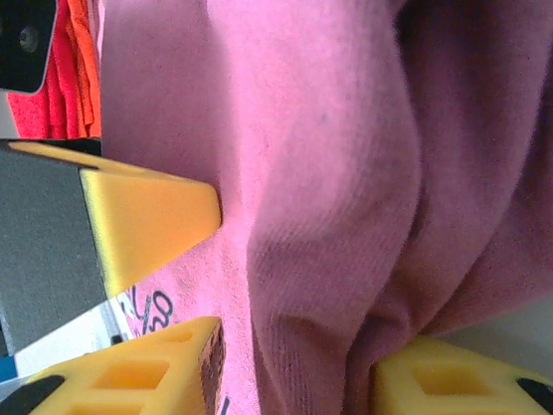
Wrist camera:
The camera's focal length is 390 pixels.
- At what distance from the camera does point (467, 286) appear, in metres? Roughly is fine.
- 0.07 metres
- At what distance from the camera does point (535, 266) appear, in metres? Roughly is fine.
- 0.07 metres
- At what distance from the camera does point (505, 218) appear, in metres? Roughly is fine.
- 0.07 metres
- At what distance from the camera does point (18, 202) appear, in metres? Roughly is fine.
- 0.10 metres
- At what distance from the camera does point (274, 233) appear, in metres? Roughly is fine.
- 0.06 metres
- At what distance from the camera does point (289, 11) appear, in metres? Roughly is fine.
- 0.06 metres
